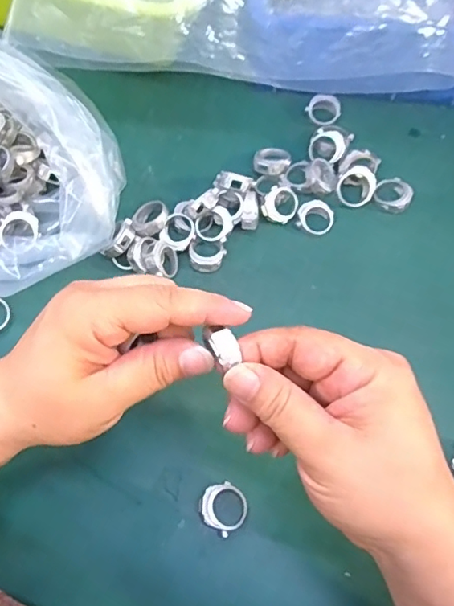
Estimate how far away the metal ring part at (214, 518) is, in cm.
29.7
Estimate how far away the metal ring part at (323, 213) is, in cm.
37.2
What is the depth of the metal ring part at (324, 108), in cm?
40.9
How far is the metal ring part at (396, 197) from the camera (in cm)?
37.7
